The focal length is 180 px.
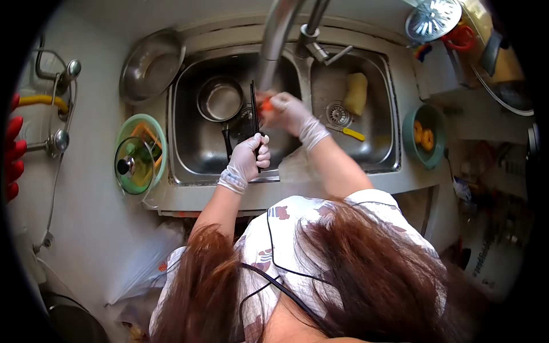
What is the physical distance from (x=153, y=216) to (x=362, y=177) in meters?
0.676

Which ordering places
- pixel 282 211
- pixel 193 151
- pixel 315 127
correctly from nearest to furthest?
1. pixel 282 211
2. pixel 315 127
3. pixel 193 151

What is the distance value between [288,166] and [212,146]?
30.9 centimetres

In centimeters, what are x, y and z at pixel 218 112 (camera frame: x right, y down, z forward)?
(-20.4, -22.0, 64.6)

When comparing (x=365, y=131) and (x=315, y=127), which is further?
(x=365, y=131)

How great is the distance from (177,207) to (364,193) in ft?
1.699

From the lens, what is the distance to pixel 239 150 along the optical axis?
37.8cm

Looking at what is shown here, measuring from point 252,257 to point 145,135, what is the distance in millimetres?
454

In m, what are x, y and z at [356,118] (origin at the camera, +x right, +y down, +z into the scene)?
(0.348, -0.203, 0.638)

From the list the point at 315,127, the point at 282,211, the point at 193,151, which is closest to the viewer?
the point at 282,211

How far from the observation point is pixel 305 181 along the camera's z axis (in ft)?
1.602

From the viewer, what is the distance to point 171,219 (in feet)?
1.866

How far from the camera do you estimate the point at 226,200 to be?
360 mm

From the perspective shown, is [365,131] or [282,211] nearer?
[282,211]

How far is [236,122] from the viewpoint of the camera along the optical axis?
2.105 ft

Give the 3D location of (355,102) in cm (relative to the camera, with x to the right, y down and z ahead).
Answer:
(32.5, -25.3, 58.9)

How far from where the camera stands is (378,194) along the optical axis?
11.80 inches

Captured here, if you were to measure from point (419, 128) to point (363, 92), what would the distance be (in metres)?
0.262

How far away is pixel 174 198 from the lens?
0.491 meters

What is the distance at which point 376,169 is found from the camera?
1.660ft

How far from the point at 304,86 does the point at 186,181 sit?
459 millimetres

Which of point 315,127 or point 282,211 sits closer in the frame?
point 282,211

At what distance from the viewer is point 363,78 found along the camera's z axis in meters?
0.560
